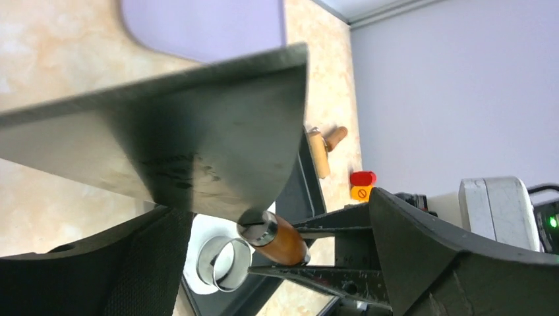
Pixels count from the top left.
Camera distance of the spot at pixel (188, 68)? 0.382 meters
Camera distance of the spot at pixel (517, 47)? 0.670 meters
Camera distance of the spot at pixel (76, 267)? 0.060 meters
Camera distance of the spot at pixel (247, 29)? 0.474 meters
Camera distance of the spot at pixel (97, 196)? 0.287 meters
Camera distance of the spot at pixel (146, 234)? 0.092 meters
